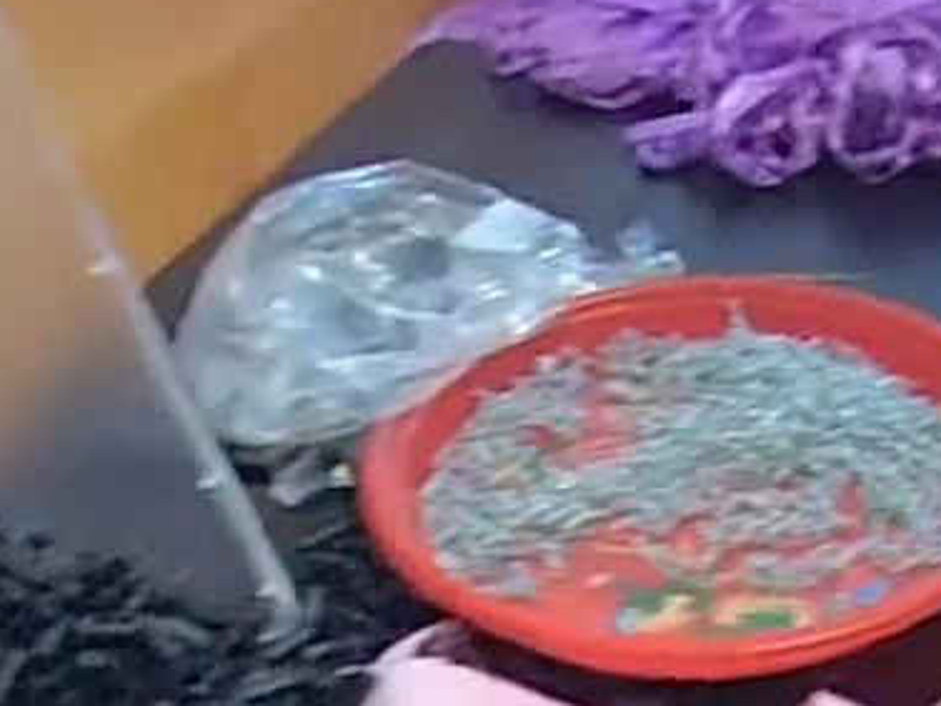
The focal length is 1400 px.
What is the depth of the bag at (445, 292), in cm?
59.5
